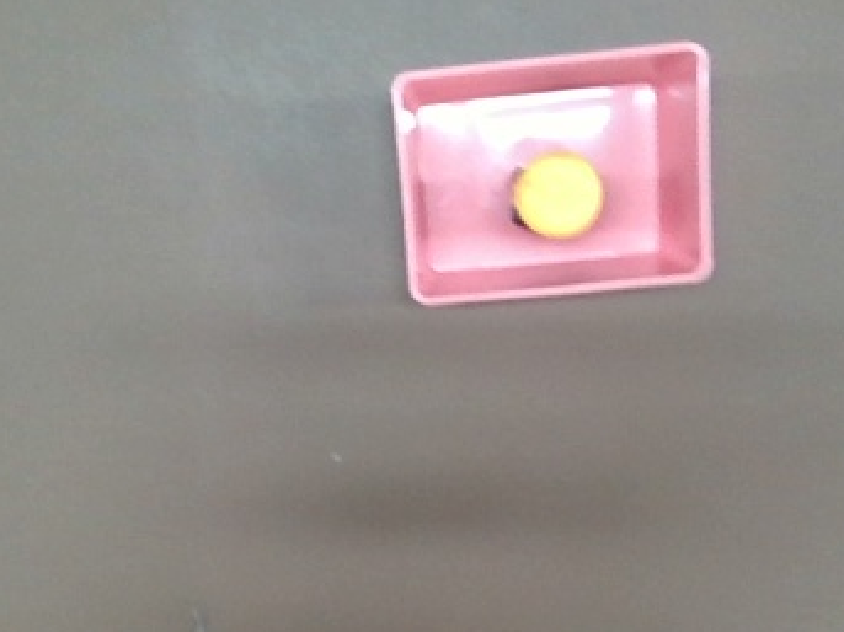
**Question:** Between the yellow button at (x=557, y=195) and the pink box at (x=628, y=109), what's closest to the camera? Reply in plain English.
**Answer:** That's the yellow button.

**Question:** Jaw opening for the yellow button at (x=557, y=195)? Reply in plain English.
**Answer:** Roughly 4.1 cm.

